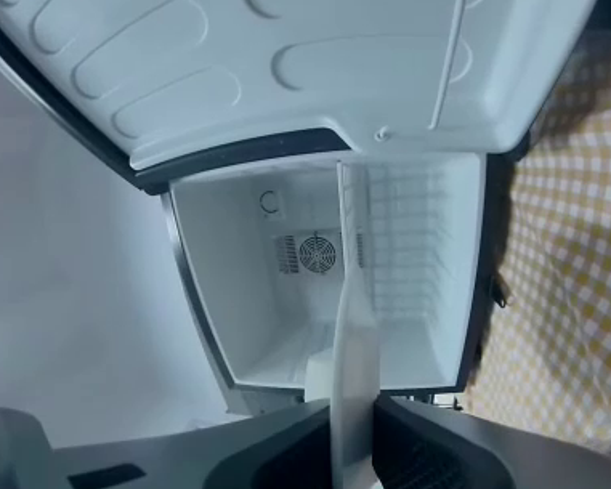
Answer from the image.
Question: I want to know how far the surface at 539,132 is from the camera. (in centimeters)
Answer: 16.6 cm

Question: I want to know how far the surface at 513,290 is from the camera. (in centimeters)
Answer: 22.7 cm

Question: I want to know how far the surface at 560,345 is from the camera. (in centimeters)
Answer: 13.5 cm

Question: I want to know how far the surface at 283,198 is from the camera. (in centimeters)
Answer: 52.4 cm

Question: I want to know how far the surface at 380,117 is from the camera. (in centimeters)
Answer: 17.2 cm

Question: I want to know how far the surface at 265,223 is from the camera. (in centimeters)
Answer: 55.1 cm

